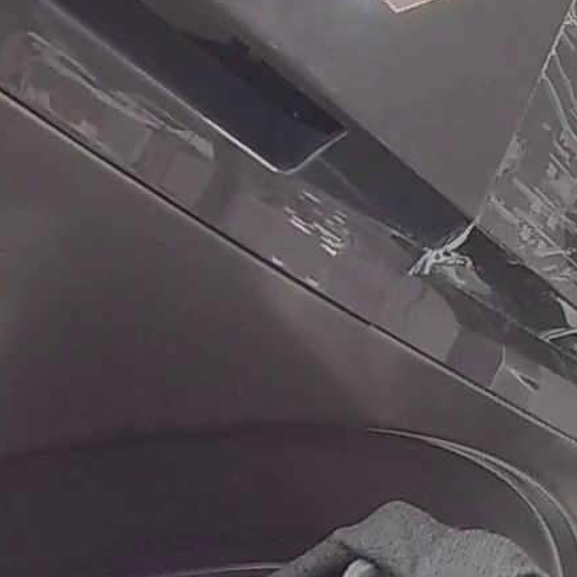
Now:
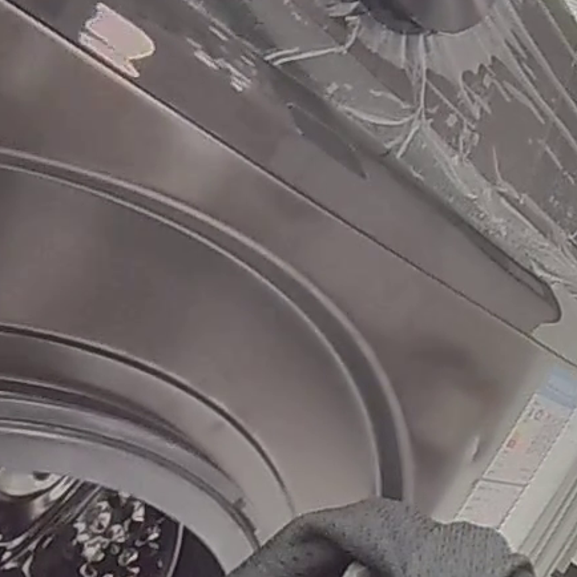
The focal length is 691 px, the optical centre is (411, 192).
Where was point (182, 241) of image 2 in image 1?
[459, 466]
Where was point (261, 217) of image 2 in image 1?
[516, 444]
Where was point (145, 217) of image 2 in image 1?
[438, 454]
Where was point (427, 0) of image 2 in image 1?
out of view
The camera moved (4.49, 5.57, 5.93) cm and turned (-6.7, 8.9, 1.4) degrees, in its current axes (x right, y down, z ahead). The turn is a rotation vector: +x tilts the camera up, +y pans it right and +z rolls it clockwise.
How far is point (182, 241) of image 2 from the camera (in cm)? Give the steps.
Match in image 1: (459, 466)
Lens distortion: too large to triangulate
Depth ≈ 18.6 cm
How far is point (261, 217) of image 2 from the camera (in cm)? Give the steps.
Match in image 1: (516, 444)
Lens distortion: too large to triangulate
Depth ≈ 19.7 cm
